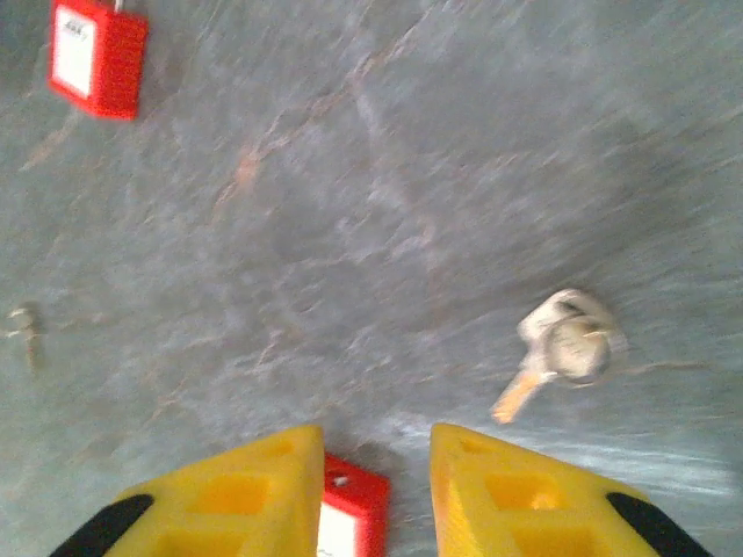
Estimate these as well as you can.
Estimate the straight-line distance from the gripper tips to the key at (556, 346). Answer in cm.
about 7.6 cm
